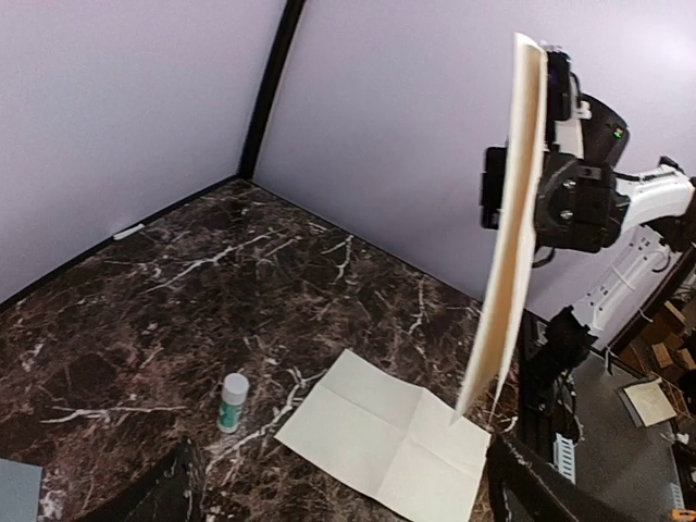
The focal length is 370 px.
If the hand sits mid-frame, which side of it, right or left, has more room to spare because of the small glue stick at 235,386? Answer: Right
Pulling the small glue stick at 235,386 toward the side edge of the photo it's farthest from: right or left? Answer: Right
